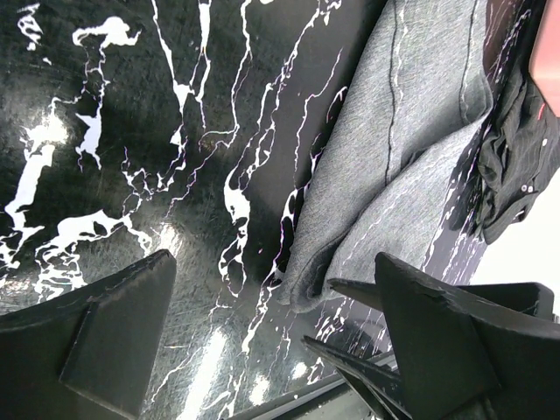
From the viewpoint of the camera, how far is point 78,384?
7.6cm

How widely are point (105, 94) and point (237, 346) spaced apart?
19.1 cm

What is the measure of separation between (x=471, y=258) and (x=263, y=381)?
59.0 cm

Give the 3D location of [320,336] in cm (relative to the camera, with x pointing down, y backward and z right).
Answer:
(12.3, -34.1, 3.9)

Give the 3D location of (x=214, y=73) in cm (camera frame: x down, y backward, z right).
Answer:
(-6.6, -15.9, -3.1)

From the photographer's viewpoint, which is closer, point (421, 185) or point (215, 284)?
point (215, 284)

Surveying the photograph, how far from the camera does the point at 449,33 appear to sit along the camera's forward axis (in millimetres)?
282

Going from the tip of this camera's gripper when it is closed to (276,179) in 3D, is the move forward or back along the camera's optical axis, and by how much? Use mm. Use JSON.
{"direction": "forward", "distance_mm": 65}

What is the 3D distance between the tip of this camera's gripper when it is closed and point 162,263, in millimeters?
48

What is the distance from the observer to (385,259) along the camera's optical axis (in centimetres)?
13.8

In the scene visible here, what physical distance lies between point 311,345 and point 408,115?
200 millimetres

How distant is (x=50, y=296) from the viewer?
143mm

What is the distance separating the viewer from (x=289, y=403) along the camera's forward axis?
0.35 metres

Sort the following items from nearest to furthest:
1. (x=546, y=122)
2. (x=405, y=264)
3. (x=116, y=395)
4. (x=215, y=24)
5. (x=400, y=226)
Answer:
(x=116, y=395), (x=405, y=264), (x=215, y=24), (x=400, y=226), (x=546, y=122)

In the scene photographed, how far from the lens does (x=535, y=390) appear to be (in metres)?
0.06

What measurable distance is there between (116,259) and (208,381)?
0.428 ft

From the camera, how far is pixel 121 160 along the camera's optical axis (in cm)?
14.4

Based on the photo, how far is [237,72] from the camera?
0.17 m

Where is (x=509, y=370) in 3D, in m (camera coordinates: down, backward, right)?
(0.030, -0.064, 0.044)

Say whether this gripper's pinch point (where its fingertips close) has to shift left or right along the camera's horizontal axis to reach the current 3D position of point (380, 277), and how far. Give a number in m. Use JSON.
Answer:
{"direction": "right", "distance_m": 0.043}

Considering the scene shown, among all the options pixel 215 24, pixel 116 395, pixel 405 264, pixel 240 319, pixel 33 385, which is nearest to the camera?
pixel 33 385

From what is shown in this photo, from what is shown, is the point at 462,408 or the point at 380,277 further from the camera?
the point at 380,277

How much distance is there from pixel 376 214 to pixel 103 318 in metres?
0.24

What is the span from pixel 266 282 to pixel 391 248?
0.15m

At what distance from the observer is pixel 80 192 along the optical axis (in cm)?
13.7

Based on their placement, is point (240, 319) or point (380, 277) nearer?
point (380, 277)

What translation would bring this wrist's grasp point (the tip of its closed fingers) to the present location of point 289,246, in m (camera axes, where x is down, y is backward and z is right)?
(0.005, -0.100, 0.008)
